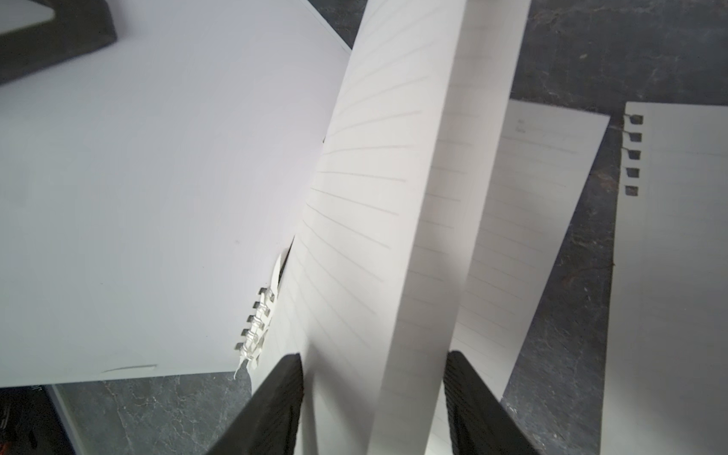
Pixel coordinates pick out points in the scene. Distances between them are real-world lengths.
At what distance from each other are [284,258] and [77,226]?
0.102 meters

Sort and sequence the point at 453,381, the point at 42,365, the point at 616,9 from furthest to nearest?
the point at 616,9
the point at 42,365
the point at 453,381

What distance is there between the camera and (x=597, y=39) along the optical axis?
167 millimetres

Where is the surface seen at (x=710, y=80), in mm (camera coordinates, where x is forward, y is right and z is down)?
(147, 188, -74)

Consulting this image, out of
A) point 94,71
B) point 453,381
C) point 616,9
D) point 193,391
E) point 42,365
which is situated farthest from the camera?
point 193,391

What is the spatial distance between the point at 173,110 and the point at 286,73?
0.059 m

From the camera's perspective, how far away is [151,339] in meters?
0.165

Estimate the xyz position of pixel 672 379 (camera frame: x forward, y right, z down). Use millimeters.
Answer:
(138, 150, 69)

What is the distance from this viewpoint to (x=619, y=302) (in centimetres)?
14.8

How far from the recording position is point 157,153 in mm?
136

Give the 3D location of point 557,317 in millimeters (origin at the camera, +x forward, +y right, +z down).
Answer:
(156, 106, 46)

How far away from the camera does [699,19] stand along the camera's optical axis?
0.152 m

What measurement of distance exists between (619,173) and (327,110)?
17.4 cm

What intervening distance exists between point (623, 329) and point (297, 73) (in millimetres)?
217

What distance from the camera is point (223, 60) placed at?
5.43 inches

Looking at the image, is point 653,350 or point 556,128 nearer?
point 653,350

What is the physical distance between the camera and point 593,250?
6.08 inches

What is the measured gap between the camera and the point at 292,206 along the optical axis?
0.627ft

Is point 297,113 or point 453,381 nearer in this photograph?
point 453,381

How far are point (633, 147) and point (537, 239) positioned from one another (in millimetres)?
70

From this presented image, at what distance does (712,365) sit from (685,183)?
0.084 m

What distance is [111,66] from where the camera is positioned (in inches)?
4.56

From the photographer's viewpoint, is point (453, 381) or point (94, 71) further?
point (94, 71)
